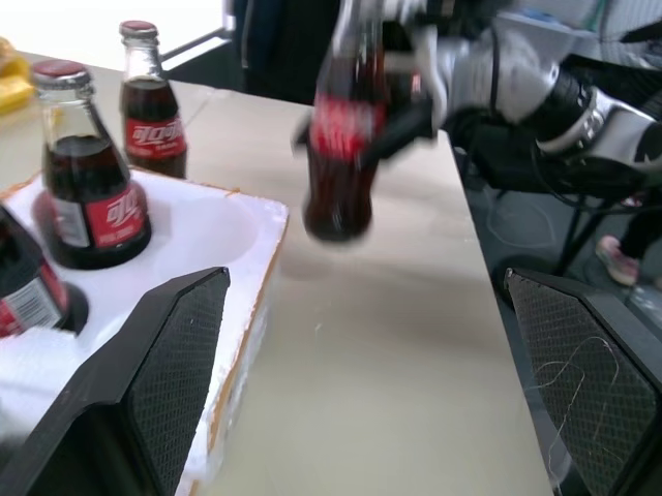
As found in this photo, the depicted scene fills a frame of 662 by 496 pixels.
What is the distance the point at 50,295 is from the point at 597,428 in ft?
0.755

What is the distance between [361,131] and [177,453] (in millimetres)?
199

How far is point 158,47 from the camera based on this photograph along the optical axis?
0.336m

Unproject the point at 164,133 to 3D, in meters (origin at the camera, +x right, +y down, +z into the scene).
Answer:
(-0.143, -0.102, 0.358)

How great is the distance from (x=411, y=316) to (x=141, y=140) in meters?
0.281

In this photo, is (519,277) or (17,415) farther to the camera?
(17,415)

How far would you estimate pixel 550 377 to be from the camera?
83mm

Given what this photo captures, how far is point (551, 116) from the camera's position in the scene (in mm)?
342

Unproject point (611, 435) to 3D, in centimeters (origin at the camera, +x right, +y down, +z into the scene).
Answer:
(4.5, 3.0, 6.5)

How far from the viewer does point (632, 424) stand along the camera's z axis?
6.1 cm

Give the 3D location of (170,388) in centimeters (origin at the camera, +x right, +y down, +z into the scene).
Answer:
(-2.7, 2.3, 6.9)

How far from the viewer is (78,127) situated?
0.229m

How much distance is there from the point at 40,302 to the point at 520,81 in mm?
354

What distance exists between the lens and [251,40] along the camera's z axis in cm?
83.3

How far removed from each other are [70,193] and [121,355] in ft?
0.706

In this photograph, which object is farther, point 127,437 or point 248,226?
point 248,226

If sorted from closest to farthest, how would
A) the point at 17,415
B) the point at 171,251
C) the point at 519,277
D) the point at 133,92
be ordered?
the point at 519,277, the point at 17,415, the point at 171,251, the point at 133,92

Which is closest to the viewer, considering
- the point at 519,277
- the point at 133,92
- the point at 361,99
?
the point at 519,277

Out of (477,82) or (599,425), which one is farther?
(477,82)

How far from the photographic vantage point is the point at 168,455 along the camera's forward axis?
0.067 meters

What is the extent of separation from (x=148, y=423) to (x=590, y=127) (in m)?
0.406

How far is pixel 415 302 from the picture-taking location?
37.9cm

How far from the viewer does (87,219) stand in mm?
244
